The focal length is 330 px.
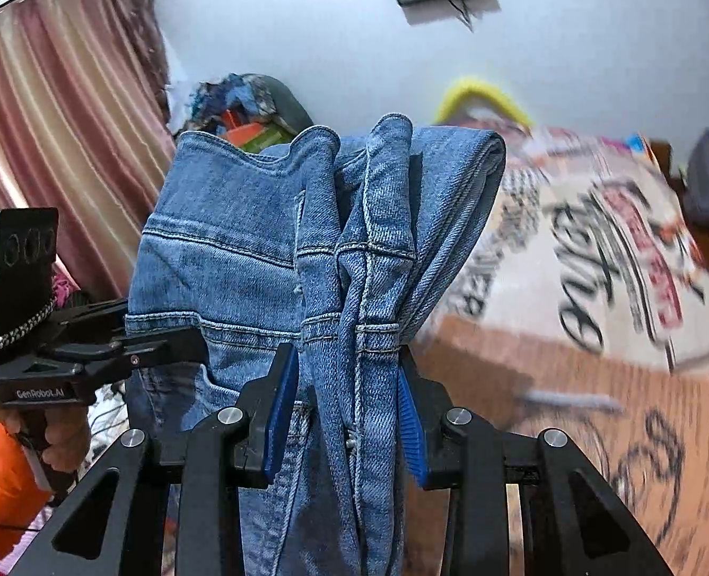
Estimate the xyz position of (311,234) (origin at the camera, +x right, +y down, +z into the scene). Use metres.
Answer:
(-0.016, -0.019, 0.117)

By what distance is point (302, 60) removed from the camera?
4.467ft

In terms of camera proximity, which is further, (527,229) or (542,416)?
(527,229)

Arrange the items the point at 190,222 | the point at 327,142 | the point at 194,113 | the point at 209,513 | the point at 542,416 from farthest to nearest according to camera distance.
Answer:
the point at 194,113 > the point at 542,416 > the point at 190,222 > the point at 327,142 > the point at 209,513

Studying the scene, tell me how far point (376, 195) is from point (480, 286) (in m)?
0.27

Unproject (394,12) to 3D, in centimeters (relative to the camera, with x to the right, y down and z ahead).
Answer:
(19.2, -118.0, 103.1)

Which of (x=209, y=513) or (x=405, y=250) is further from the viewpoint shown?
(x=405, y=250)

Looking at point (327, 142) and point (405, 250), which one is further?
point (327, 142)

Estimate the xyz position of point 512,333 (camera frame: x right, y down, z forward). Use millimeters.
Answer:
(160, 47, 301)

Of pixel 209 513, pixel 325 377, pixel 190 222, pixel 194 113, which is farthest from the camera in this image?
pixel 194 113

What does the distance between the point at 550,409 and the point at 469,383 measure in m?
0.09

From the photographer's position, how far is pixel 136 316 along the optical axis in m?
0.14

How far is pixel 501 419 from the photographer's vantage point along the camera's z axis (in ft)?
0.84

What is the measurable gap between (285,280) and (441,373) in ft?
0.72

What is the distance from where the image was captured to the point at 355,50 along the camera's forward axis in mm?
1238

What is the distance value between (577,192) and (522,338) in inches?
11.64

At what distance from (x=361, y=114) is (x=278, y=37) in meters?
0.63

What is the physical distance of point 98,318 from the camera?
13.1 centimetres

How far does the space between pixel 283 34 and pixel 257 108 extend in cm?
43.9

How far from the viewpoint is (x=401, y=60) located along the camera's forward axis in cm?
120.4

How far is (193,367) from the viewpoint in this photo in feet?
0.49

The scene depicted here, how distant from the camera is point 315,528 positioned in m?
0.10

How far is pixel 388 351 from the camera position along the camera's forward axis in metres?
0.10
